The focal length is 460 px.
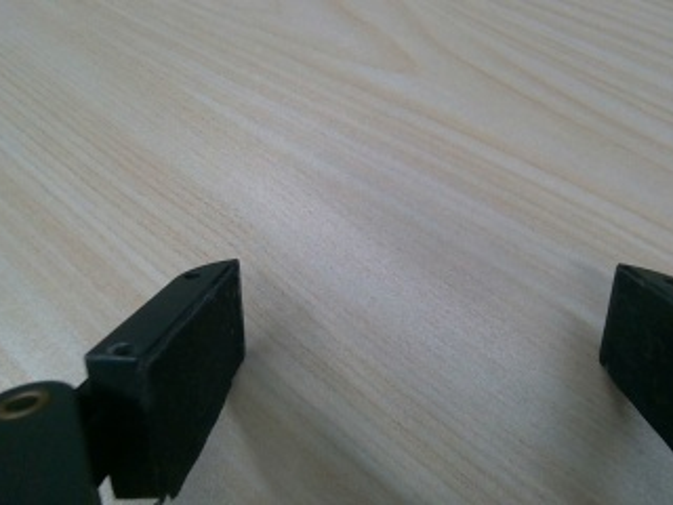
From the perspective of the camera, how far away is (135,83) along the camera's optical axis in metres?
0.151

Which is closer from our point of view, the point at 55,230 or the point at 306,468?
the point at 306,468

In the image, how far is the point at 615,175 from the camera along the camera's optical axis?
12.1cm

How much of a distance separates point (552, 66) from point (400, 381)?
0.376 ft

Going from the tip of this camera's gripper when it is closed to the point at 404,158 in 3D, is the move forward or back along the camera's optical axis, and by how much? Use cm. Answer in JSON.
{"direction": "forward", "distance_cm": 1.8}

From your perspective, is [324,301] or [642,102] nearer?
[324,301]

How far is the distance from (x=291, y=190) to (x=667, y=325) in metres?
0.092

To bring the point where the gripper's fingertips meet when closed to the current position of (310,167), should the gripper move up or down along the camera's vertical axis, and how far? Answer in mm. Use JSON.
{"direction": "up", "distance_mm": 30}

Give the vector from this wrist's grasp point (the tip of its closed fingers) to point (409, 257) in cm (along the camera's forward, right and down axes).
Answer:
(0.3, -0.1, -0.5)

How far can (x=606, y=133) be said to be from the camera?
128 mm

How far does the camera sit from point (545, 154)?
126 mm

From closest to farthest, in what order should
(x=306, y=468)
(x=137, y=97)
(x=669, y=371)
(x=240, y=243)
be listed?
1. (x=669, y=371)
2. (x=306, y=468)
3. (x=240, y=243)
4. (x=137, y=97)

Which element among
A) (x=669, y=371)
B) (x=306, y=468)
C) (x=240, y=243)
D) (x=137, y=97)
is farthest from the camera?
(x=137, y=97)

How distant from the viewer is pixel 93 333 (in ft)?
0.366

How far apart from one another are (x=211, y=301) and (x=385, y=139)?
7.8 centimetres

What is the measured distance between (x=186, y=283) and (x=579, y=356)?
0.084 metres

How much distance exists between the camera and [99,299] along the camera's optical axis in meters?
0.115

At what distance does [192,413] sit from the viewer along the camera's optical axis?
0.070m

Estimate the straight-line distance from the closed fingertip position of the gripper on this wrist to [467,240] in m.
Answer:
0.018

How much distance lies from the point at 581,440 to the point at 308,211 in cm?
8.4

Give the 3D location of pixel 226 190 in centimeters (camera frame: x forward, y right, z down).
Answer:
(12.9, -3.0, -1.7)

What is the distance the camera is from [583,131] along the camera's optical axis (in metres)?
0.129

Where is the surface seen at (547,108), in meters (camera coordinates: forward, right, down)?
(0.135, 0.065, -0.044)

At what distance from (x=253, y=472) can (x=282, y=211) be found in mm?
63

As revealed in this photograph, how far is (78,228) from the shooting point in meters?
0.126

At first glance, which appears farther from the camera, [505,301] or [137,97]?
[137,97]

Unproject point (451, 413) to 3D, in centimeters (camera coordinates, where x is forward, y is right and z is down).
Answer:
(9.6, 2.5, 3.4)
